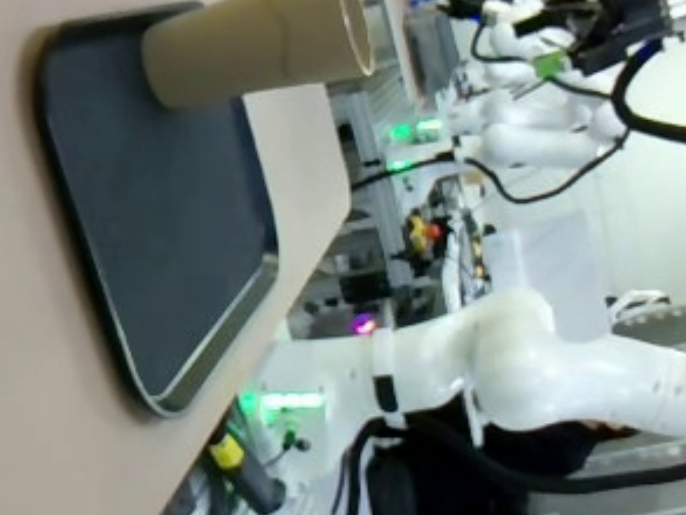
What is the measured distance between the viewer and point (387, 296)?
2584 millimetres

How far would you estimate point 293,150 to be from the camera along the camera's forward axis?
0.97m

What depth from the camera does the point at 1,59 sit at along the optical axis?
0.43 metres

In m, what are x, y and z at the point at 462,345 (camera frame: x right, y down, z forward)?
(0.151, 0.110, 1.071)

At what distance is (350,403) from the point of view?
3.527 feet

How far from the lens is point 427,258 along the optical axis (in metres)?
2.61

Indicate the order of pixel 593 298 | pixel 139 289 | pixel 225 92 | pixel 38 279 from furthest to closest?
pixel 593 298
pixel 225 92
pixel 139 289
pixel 38 279

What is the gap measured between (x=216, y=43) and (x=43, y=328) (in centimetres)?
25.2

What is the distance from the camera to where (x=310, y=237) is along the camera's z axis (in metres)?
0.96

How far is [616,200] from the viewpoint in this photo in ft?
15.48

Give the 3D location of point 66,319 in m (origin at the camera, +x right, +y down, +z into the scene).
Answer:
(-0.154, 0.035, 0.461)

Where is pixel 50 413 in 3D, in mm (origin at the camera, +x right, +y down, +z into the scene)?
(-153, 83, 427)

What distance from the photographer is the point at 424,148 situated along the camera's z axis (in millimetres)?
2603

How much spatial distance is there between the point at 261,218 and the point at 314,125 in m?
0.32

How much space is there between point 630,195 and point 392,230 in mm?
2705

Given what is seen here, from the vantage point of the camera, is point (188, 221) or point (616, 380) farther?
point (616, 380)

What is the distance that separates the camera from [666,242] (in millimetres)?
4779

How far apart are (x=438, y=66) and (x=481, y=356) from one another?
5.722 ft

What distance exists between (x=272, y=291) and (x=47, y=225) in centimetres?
37.2

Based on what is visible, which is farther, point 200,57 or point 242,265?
point 242,265

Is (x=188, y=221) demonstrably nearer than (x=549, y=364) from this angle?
Yes

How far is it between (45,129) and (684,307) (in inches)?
197.41

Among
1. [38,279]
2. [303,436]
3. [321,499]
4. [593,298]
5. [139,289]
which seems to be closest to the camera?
[38,279]
